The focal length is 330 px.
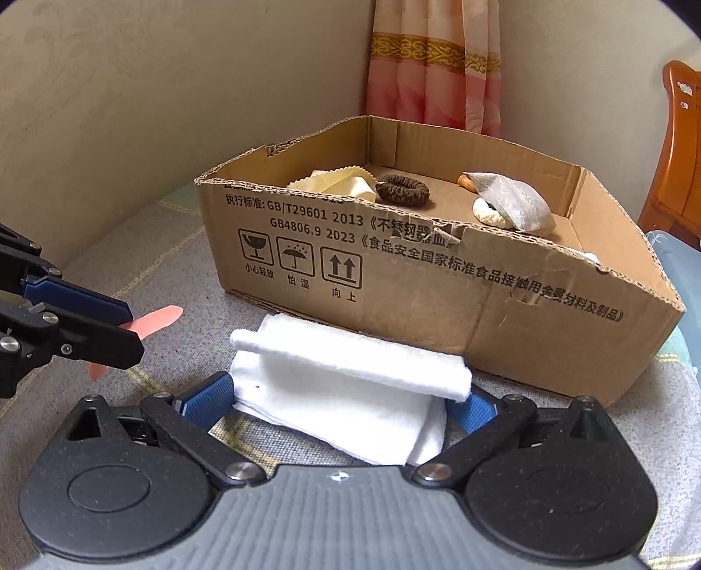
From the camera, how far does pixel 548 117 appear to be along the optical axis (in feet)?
2.594

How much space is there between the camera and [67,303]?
0.353 ft

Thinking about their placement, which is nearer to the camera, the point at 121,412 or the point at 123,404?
the point at 121,412

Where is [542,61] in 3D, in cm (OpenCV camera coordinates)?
(65.3, -77.3, 68.0)

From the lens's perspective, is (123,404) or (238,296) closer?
(123,404)

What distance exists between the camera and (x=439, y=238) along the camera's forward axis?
0.118 m

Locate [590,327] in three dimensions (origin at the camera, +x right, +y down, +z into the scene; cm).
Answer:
(10.6, 1.1, 10.8)

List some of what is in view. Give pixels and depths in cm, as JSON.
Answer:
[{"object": "box", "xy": [438, 307], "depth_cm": 13.8}, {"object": "white towel", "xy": [351, 386], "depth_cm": 12.7}]

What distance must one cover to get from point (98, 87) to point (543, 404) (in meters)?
0.438

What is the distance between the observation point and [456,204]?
278 millimetres

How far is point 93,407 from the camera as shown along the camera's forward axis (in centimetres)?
7.2

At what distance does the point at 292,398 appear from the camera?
0.131m

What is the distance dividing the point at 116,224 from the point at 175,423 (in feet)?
1.051

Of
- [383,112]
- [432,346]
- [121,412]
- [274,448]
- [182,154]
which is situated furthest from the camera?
[383,112]

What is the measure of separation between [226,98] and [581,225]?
1.474ft

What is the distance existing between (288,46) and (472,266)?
20.28 inches

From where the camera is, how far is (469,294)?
0.127m

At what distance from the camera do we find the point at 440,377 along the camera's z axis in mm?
109
